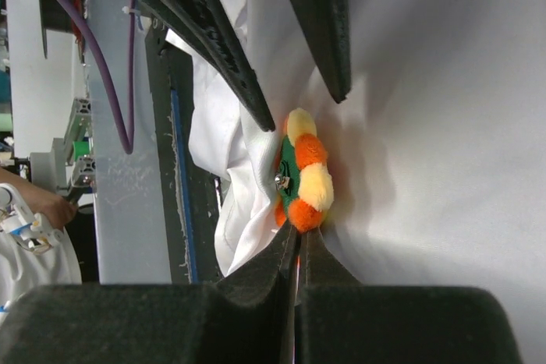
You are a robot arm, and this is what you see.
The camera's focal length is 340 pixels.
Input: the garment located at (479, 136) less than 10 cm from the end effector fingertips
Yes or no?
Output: yes
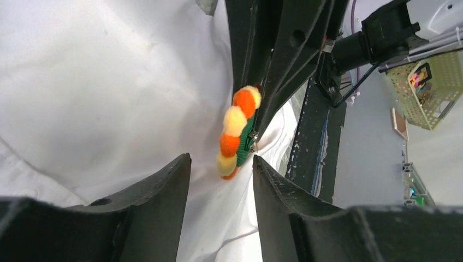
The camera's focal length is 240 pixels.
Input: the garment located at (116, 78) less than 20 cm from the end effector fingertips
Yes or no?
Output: yes
